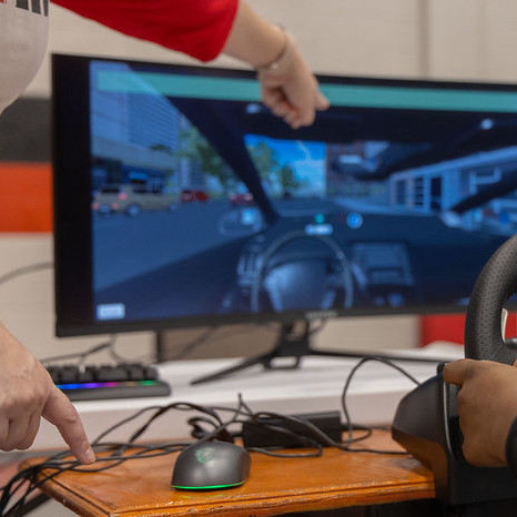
<question>Which of the computer mouse and the curved computer monitor is at the greater distance from the camera? Reply in plain English.</question>
<answer>the curved computer monitor</answer>
<question>Depth reading at the monitor stand? Reply in plain English.</question>
<answer>Its depth is about 2.03 metres.</answer>
<question>how far apart the curved computer monitor at pixel (287,196) and the monitor stand at pixel (297,352)
Reply in plain English.</question>
<answer>Just about 0.27 metres.</answer>
